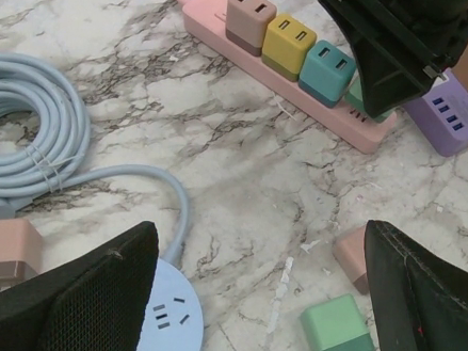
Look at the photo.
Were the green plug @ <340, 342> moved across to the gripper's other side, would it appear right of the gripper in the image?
No.
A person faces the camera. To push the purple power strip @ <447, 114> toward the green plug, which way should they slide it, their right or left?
Right.
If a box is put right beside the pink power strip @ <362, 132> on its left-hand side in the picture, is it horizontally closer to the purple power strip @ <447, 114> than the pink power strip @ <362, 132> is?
No.
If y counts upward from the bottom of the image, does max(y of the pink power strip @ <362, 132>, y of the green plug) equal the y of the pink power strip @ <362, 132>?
Yes.
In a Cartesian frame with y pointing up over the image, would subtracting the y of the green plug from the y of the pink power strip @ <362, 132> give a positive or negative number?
Positive.
